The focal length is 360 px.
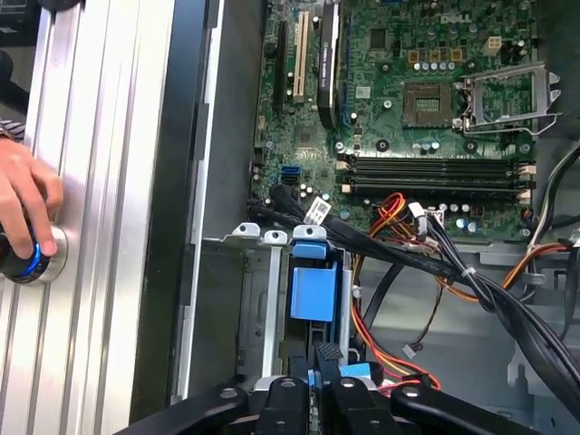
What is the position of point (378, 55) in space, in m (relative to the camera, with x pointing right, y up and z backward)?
(0.085, 0.156, -0.337)

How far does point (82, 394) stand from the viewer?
0.372 m

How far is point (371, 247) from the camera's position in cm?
25.2

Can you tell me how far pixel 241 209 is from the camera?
31.5 centimetres

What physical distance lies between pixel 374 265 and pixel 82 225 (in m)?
0.316

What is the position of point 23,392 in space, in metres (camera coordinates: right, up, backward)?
(-0.286, -0.185, -0.384)

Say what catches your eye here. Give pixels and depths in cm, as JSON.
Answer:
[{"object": "blue-ringed knob", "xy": [32, 258], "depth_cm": 36.1}, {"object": "board", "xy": [426, 109], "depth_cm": 32.3}, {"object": "table", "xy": [99, 181], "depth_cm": 39.7}, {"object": "grey cage walls", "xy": [257, 299], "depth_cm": 34.4}]

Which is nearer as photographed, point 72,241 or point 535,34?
point 535,34

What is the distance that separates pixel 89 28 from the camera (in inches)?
16.73

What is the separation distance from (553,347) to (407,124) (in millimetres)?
203

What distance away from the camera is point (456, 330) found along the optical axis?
0.313 meters

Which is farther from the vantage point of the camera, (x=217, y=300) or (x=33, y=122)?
(x=33, y=122)

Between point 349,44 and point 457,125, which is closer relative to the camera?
point 457,125

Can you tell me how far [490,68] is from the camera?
0.317 metres

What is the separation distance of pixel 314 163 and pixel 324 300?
0.179 metres

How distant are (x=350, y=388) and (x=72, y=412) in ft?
1.268

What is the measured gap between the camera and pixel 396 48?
0.326 m

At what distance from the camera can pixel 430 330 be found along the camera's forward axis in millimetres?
317
